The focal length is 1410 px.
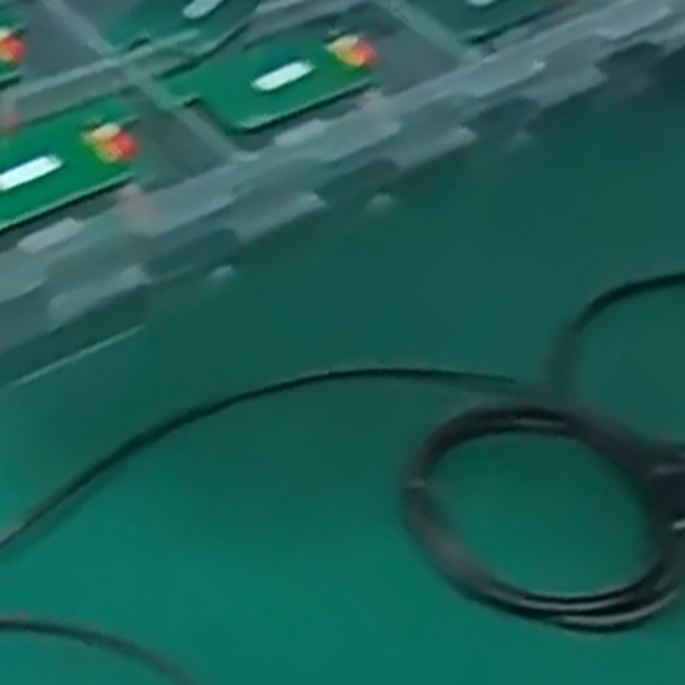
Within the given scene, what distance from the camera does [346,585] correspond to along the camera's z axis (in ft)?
1.777

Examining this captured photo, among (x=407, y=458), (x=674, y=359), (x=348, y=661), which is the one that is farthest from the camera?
(x=674, y=359)

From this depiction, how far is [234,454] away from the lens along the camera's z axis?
57.3 centimetres

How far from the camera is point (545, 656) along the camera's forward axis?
0.531m

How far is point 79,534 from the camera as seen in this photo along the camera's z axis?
534 mm

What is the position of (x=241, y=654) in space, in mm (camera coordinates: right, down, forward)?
(-37, 115, 516)

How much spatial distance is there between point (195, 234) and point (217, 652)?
0.201 metres

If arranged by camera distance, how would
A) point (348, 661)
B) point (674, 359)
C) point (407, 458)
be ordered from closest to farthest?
point (348, 661)
point (407, 458)
point (674, 359)

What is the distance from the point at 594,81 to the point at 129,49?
0.251 m

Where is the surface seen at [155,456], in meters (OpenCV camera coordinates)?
(-0.076, 0.046, 0.566)

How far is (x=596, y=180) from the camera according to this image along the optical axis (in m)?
0.842

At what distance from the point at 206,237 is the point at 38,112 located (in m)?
0.123

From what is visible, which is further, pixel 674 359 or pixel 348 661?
pixel 674 359

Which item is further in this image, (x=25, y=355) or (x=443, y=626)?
(x=25, y=355)

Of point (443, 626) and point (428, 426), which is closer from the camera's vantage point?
point (443, 626)

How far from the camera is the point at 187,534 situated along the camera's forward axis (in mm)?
545

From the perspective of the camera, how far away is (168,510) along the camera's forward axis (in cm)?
55.0

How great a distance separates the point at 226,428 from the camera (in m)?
0.582

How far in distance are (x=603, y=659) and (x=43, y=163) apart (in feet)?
1.073

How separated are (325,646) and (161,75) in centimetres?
32.7

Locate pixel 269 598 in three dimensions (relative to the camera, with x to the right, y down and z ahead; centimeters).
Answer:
(-2.8, 9.7, 53.3)

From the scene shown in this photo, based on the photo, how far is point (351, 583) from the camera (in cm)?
54.2

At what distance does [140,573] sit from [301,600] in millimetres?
62
